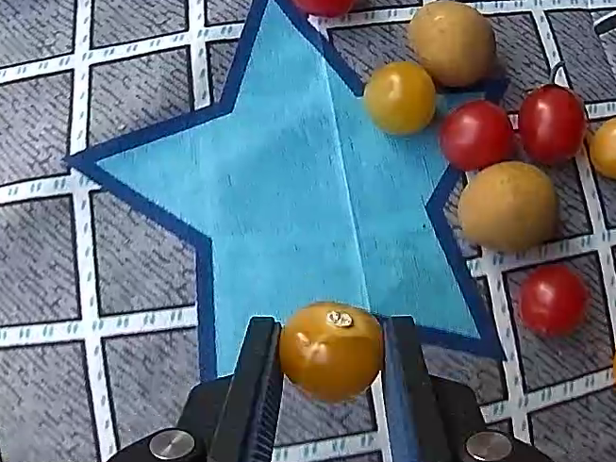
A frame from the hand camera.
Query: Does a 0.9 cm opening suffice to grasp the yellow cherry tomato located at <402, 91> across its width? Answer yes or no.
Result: no
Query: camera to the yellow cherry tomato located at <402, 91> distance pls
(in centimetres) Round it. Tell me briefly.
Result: The depth of the yellow cherry tomato located at <402, 91> is 17 cm.
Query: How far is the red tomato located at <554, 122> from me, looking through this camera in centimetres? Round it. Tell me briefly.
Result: In camera coordinates, the red tomato located at <554, 122> has a depth of 17 cm.
